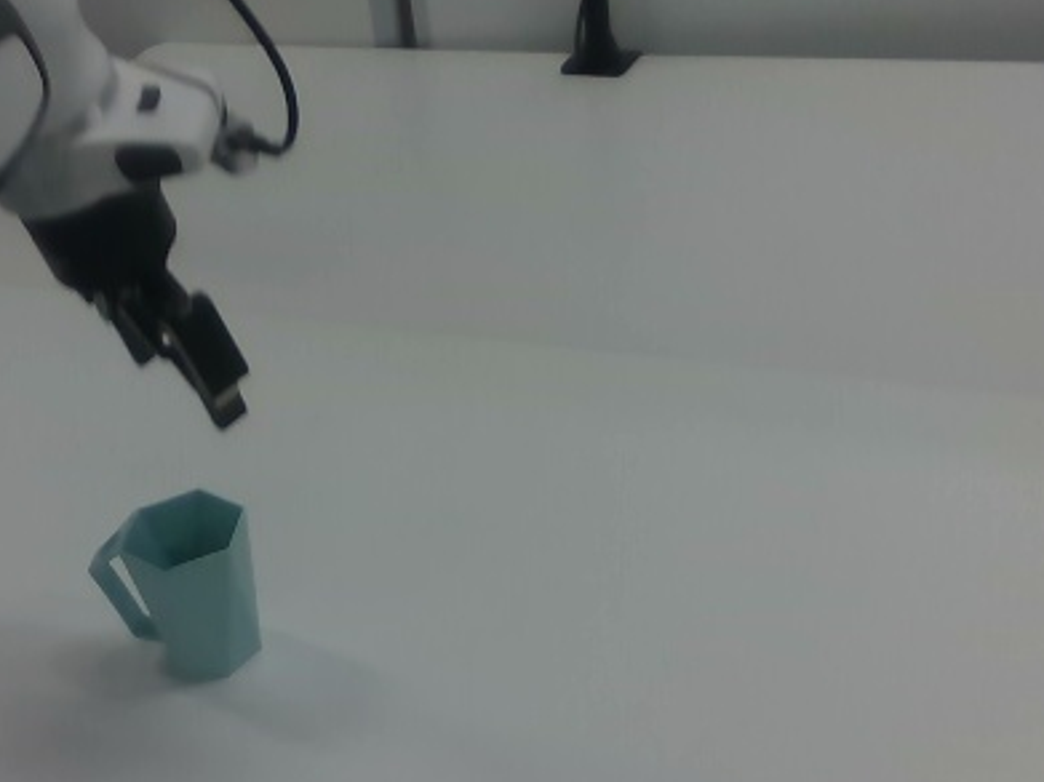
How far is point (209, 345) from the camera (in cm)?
86.9
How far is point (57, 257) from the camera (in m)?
0.854
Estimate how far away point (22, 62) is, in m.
0.728
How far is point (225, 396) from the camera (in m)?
0.912
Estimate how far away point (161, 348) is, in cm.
89.3
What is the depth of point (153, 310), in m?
0.875
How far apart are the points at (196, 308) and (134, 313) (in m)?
0.050
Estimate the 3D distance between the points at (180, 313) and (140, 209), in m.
0.058
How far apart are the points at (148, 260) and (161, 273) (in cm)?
1.3
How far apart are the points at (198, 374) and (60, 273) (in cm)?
9.1
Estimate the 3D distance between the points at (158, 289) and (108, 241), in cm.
4.6
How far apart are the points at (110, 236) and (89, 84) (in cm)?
8.5
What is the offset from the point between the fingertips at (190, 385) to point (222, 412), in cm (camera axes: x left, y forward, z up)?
-2.3, -5.2, -1.6
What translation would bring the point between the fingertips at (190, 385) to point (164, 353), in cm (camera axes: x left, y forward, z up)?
0.7, -7.6, 1.6
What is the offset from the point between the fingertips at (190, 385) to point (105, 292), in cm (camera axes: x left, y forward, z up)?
4.2, -5.9, 5.1
